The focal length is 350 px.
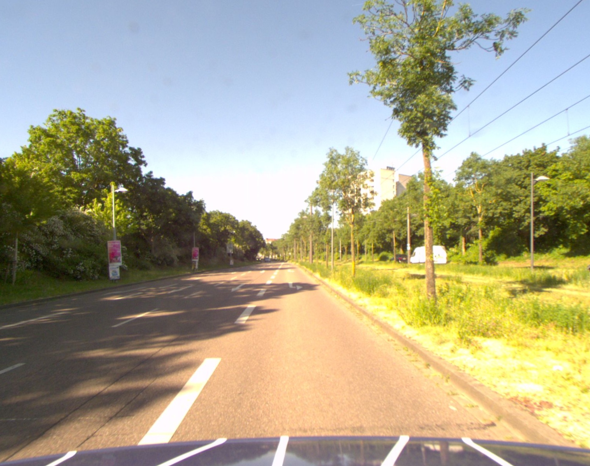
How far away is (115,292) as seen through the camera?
1880 centimetres

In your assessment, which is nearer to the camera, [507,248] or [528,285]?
[528,285]

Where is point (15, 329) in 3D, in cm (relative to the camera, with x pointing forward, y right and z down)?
(886, -730, 253)

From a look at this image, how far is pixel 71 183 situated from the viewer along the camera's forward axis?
30.3m

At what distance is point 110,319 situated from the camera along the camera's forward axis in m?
9.91

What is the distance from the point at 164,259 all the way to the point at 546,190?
3899cm

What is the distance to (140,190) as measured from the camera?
35.1 m

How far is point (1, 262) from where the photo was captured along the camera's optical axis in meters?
17.6

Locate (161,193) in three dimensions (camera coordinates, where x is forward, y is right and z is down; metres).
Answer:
(35.47, -13.47, -3.85)

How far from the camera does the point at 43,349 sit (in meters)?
6.69

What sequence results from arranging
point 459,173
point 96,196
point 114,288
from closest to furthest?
point 114,288 < point 459,173 < point 96,196

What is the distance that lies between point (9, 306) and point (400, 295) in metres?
14.0

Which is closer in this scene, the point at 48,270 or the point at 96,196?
the point at 48,270

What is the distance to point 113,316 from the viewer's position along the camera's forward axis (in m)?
10.4

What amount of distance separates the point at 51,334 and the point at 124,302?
244 inches

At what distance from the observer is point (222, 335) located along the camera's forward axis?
24.6 ft

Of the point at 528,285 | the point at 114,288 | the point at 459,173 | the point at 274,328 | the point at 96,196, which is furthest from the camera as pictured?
the point at 96,196

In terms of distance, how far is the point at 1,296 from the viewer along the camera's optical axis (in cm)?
1428

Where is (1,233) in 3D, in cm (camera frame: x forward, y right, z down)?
(1900, -1610, 4)

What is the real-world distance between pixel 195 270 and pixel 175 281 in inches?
605

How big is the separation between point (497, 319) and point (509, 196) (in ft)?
76.2

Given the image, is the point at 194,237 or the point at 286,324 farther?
the point at 194,237

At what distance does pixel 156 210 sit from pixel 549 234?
4641cm
